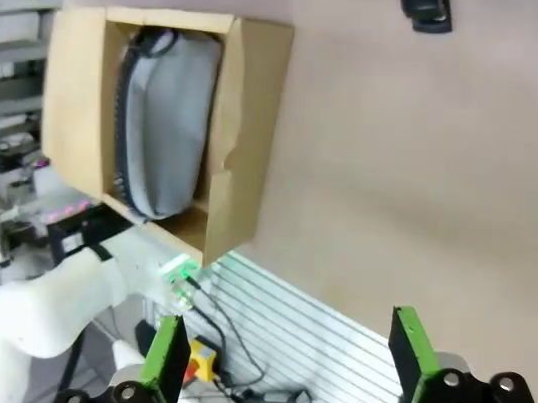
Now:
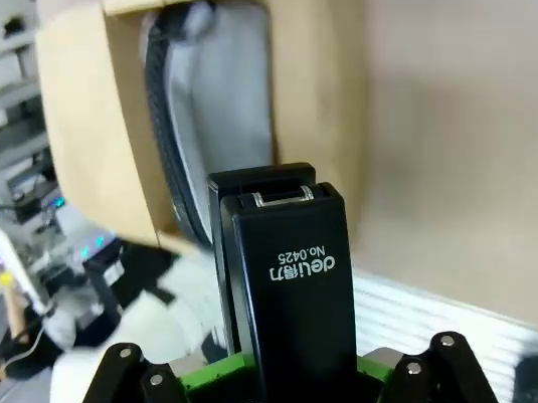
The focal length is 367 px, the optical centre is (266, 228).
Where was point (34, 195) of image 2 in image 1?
[18, 150]
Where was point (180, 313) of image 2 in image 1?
[110, 272]
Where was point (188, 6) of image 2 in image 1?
[158, 30]
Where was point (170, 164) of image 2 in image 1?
[119, 140]
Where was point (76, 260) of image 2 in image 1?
[42, 222]
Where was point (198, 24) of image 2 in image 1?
[162, 44]
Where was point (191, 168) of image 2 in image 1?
[132, 148]
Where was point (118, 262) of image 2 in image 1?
[78, 234]
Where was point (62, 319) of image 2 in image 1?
[16, 273]
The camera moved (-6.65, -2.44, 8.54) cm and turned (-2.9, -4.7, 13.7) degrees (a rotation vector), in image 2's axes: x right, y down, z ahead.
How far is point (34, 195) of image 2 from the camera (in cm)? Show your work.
Match in image 1: (18, 150)
Lens distortion: too large to triangulate
Depth by eye ≈ 173.1 cm
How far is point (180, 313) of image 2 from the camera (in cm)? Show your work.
Match in image 1: (110, 272)
Lens distortion: too large to triangulate
Depth by eye ≈ 51.9 cm
